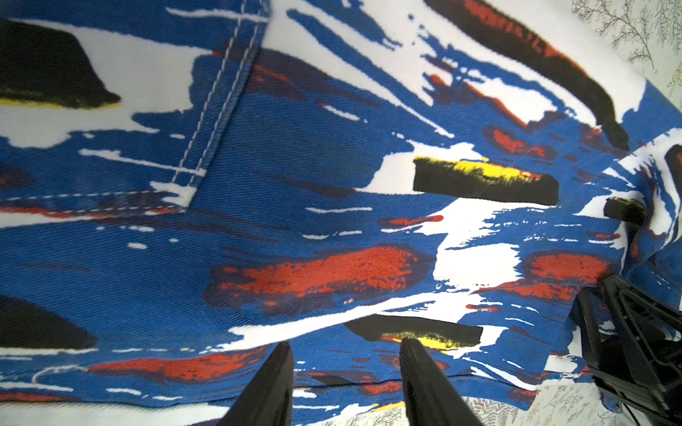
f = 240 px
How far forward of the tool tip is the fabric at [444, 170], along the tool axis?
Approximately 0.066 meters
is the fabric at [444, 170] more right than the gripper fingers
Yes
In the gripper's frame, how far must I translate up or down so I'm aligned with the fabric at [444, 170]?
Up: 0.048 meters
